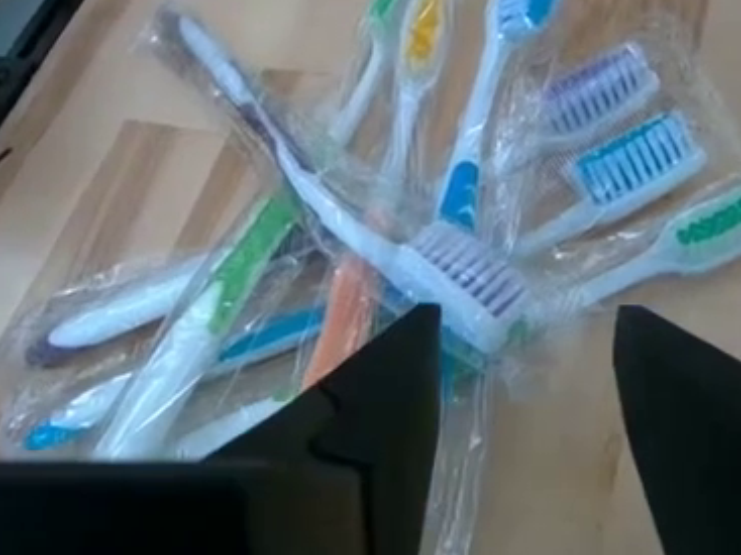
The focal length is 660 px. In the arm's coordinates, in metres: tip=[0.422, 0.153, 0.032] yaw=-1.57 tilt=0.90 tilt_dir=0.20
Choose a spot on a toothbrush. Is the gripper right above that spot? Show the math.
Toothbrush: at (624, 174)
Going straight down, the gripper lands at: (561, 393)
Error right in the picture ~ 0.019 m
Error up in the picture ~ 0.047 m
Picture right, in the arm's axes = (cos(yaw), sin(yaw)) = (cos(-1.57), sin(-1.57)) = (0.001, -1.000)
Picture up, in the arm's axes = (-sin(yaw), cos(yaw)) = (1.000, 0.001)
Move = error right * picture right + error up * picture up = 0.019 * (0.001, -1.000) + 0.047 * (1.000, 0.001) = (0.047, -0.019) m
New position = tip + move = (0.422, 0.153) + (0.047, -0.019) = (0.469, 0.134) m
Distance to move = sqrt(0.047**2 + (-0.019)**2) = 0.051 m
Lined up (within 0.02 m)? 0.051 >= 0.02, so no
